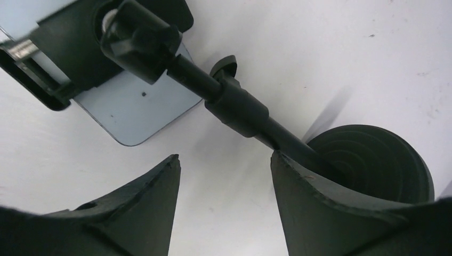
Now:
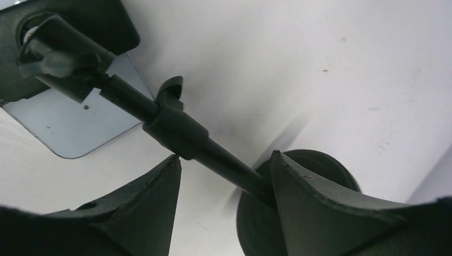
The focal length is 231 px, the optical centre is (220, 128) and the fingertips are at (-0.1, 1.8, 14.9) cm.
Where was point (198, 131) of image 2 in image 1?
[259, 108]
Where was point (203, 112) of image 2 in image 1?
[252, 90]
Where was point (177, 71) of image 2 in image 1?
[225, 51]
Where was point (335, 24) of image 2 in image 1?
out of view
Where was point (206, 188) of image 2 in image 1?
[259, 165]
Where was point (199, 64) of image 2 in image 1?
[246, 42]
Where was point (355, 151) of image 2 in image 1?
[402, 122]
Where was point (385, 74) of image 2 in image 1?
[435, 34]
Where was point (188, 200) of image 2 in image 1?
[243, 178]
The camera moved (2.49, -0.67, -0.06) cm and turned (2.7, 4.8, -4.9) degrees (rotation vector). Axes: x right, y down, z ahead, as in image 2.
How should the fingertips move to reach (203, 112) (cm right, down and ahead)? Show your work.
Match in image 1: (252, 90)
Lens distortion: small
Without the rotation = (252, 90) rotated by (-2.7, -4.8, 4.9) degrees = (235, 103)
Disparity in x = 235 - 203 = 32 px
Pixels from centre = 235 - 220 = 15 px
Depth = (focal length * move right - pixels from centre * move ahead) / disparity = (231 * 2.49 - 15 * (-0.06)) / 32 = (575.19 - (-0.9)) / 32 = 576.09 / 32 = 18.0 cm
Right of the camera = (x - centre x) * depth / focal length = (203 - 220) * 18.0 / 231 = -1.3 cm
Down from the camera = (y - centre y) * depth / focal length = (112 - 128) * 18.0 / 231 = -1.2 cm
Offset = (right, down, depth) - fingertips = (-1.3, -1.2, 18.0) - (-0.1, 1.8, 14.9) = (-1.2, -3.0, 3.1) cm
Between the fingers? no
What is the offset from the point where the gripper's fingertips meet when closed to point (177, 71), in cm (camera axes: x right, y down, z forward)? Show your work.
Match in image 1: (225, 51)
Lens distortion: small
Without the rotation = (225, 51) rotated by (-2.7, -4.8, 4.9) degrees = (212, 63)
Disparity in x = 212 - 177 = 35 px
Pixels from centre = 212 - 220 = -8 px
Depth = (focal length * move right - pixels from centre * move ahead) / disparity = (231 * 2.49 - (-8) * (-0.06)) / 35 = (575.19 - 0.48) / 35 = 574.71 / 35 = 16.4 cm
Right of the camera = (x - centre x) * depth / focal length = (177 - 220) * 16.4 / 231 = -3.1 cm
Down from the camera = (y - centre y) * depth / focal length = (71 - 128) * 16.4 / 231 = -4.0 cm
Offset = (right, down, depth) - fingertips = (-3.1, -4.0, 16.4) - (-0.1, 1.8, 14.9) = (-3.0, -5.8, 1.5) cm
Between the fingers? no
